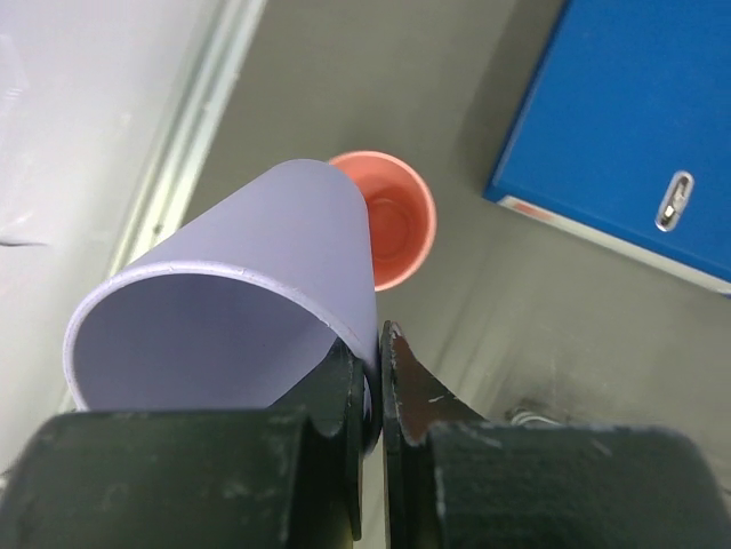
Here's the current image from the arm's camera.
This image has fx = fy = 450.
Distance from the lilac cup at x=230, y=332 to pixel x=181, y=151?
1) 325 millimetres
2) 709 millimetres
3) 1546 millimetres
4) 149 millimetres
1)
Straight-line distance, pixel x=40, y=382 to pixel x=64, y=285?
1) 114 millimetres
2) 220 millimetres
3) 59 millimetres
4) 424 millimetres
1)
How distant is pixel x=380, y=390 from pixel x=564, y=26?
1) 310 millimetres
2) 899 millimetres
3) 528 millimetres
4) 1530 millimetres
1)
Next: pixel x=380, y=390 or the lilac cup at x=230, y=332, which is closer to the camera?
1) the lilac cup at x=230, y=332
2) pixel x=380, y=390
2)
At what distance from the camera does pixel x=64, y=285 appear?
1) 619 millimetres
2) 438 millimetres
2)
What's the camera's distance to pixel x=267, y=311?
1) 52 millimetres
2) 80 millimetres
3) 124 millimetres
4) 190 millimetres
4)
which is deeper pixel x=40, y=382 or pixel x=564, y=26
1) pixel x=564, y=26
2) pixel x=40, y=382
2)
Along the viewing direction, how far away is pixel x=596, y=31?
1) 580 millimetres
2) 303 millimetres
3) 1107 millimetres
2)
